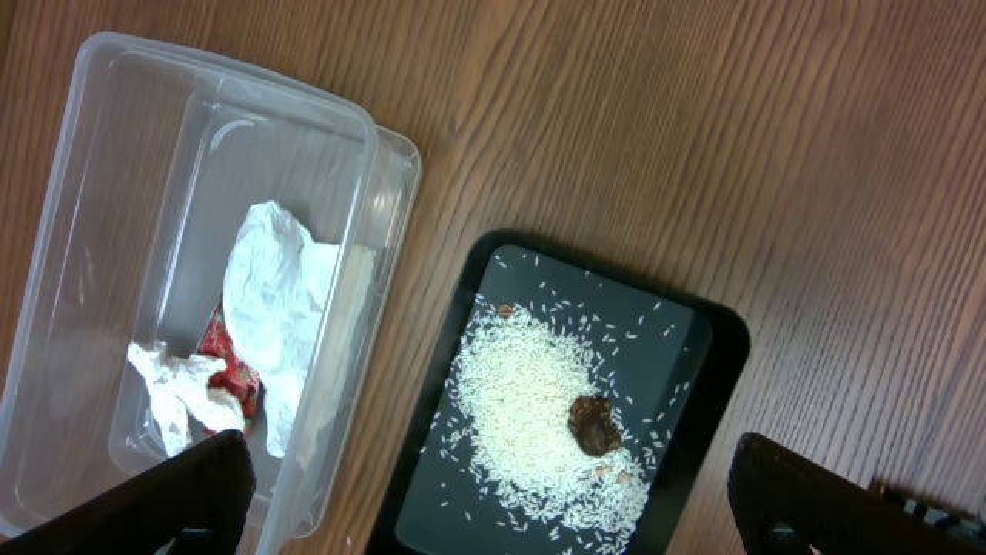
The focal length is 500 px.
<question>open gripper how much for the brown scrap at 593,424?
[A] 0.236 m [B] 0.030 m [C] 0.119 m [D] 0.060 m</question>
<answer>[B] 0.030 m</answer>
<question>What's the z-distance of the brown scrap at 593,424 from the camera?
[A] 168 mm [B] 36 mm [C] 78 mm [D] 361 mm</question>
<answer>[D] 361 mm</answer>
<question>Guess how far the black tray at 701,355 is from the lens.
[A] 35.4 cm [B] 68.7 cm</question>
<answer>[A] 35.4 cm</answer>
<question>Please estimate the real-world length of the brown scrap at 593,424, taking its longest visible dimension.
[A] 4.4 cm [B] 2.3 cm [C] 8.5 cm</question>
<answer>[A] 4.4 cm</answer>
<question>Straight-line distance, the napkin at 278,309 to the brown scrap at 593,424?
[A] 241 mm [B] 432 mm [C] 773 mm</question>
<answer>[A] 241 mm</answer>
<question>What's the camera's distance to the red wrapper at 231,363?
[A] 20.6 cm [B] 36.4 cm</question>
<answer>[B] 36.4 cm</answer>
